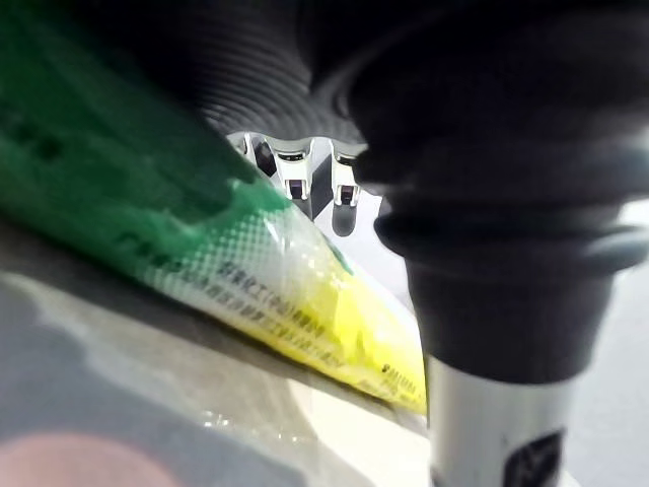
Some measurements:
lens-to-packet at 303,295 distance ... 8.8 cm
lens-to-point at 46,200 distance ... 5.7 cm
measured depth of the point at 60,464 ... 4.2 cm
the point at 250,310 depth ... 8.2 cm
